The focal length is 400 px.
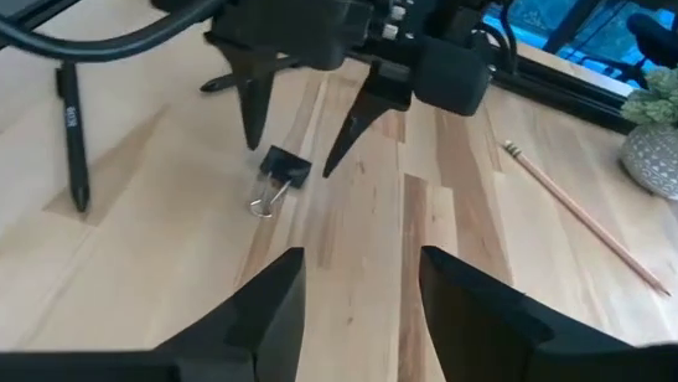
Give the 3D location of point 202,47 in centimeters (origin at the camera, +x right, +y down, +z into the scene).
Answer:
(-12.3, -12.9, 35.9)

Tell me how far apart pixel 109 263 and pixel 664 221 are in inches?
19.58

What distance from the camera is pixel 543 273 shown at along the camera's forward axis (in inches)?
12.02

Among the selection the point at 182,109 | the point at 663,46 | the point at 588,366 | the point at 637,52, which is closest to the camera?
the point at 588,366

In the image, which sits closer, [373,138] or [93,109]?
[93,109]

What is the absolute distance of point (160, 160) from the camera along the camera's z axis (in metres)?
0.261

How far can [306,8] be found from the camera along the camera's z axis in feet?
0.530

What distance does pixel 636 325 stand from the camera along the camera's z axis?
300mm

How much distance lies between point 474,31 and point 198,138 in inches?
14.25

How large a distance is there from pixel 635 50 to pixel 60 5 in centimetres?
356.8

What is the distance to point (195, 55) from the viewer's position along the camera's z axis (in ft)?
1.143

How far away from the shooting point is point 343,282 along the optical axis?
245 mm

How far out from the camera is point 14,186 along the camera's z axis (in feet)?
0.709

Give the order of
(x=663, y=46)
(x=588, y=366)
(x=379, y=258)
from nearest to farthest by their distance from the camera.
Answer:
(x=588, y=366) → (x=379, y=258) → (x=663, y=46)

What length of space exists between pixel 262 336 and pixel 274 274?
0.025 meters

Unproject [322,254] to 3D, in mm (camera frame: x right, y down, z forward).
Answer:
(-10, 40, 253)

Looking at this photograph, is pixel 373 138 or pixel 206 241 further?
pixel 373 138

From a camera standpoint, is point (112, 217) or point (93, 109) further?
point (93, 109)

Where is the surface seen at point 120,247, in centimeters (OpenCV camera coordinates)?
(-11.8, 3.1, 21.4)

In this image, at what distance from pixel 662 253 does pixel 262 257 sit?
14.55 inches

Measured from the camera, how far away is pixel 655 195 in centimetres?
44.2

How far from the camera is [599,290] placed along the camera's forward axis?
12.30 inches

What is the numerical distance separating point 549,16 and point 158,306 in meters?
3.337
